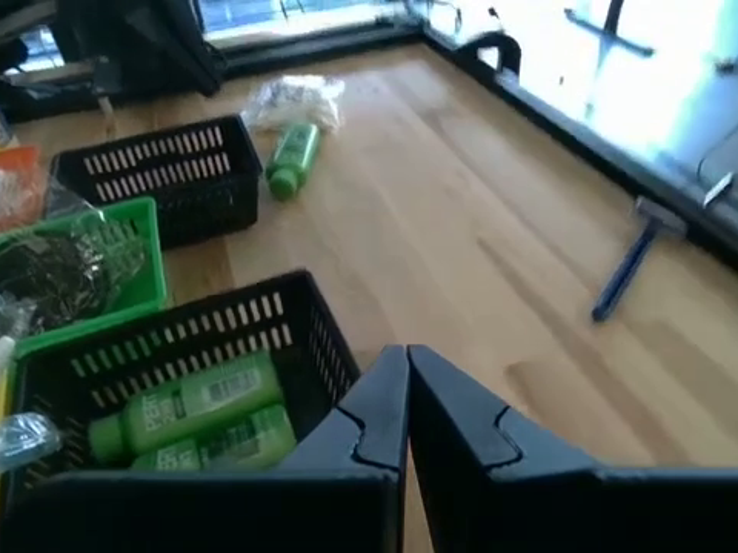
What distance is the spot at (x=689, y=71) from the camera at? 2542 mm
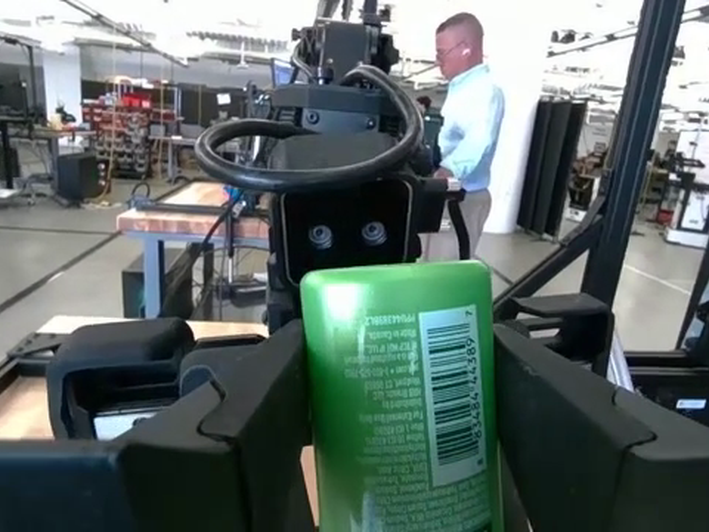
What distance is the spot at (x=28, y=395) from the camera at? 532 mm
